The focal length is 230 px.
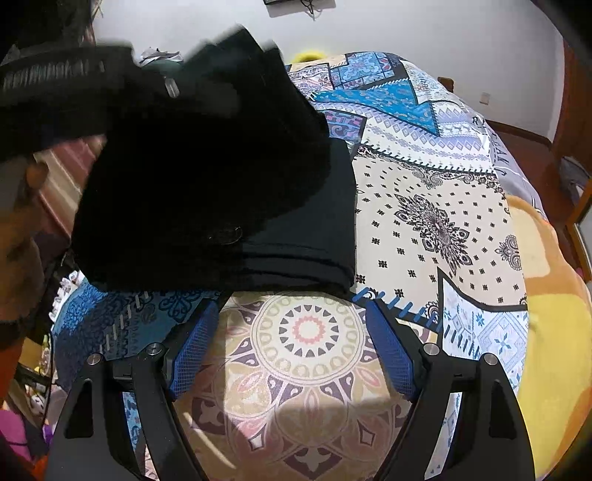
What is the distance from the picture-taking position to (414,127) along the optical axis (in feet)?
1.075

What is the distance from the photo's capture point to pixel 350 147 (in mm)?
304

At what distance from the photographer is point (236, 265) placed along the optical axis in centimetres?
12.8

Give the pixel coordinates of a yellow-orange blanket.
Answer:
(548,296)

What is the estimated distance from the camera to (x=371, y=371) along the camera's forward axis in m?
0.092

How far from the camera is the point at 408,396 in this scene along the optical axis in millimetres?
59

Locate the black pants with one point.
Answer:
[296, 229]

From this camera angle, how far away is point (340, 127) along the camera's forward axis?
0.318 m

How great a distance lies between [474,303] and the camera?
0.150m

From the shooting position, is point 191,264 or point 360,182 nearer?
point 191,264

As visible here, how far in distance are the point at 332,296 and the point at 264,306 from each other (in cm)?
3.8

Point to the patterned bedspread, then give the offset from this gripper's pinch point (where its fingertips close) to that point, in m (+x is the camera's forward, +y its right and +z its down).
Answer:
(426, 207), offset (0.084, 0.145, -0.077)

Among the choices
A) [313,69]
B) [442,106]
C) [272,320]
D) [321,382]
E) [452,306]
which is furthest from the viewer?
[313,69]

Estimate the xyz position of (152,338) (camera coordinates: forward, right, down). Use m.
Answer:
(0.114, -0.084, 0.057)

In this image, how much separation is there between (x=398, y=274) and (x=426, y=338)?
0.047 meters

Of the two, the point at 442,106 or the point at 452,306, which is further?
the point at 442,106

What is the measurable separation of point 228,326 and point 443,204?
27.3 centimetres

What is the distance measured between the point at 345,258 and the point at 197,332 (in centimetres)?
8.7

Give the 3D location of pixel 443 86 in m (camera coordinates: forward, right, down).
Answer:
(0.357, 0.370, -0.383)

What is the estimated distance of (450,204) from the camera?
0.766 feet
